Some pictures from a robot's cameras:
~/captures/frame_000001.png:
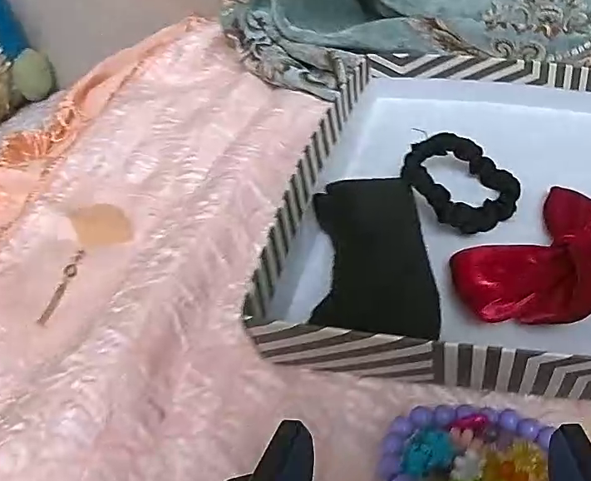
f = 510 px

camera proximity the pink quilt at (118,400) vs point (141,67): the pink quilt at (118,400)
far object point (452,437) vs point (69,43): point (69,43)
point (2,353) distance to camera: 28.2 centimeters
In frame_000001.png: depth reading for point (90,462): 19.3 centimeters
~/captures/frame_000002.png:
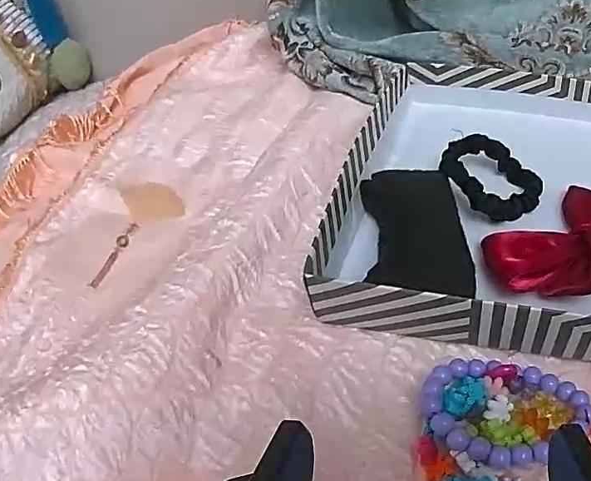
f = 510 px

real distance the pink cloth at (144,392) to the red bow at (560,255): 21.3 centimeters
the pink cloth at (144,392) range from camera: 22.4 centimeters
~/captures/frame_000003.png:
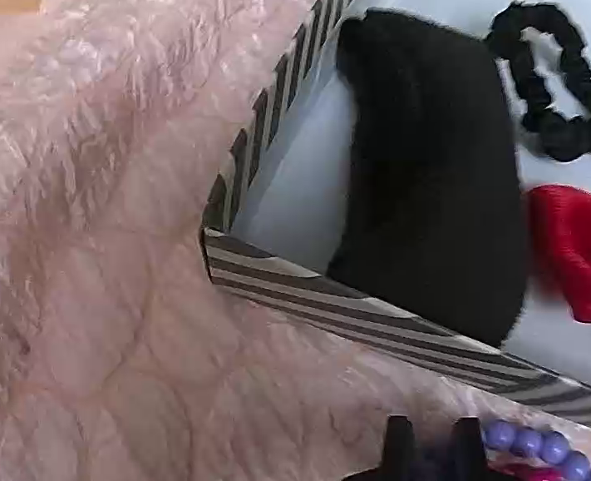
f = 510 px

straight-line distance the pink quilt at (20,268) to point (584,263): 15.5 centimeters
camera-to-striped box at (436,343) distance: 10.5 centimeters
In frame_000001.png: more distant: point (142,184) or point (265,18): point (265,18)
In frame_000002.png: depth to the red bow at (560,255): 23.2 centimeters
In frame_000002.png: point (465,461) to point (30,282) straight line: 31.5 centimeters
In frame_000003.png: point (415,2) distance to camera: 18.9 centimeters
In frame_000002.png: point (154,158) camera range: 41.8 centimeters
